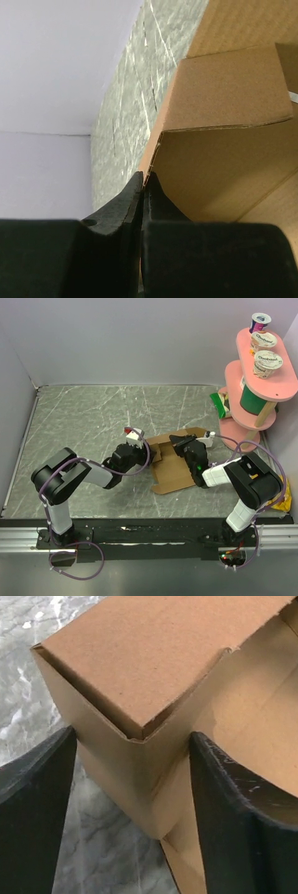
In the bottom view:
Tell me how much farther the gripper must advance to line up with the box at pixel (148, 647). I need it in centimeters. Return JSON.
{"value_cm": 1.0}
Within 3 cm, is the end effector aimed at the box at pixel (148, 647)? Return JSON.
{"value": false}
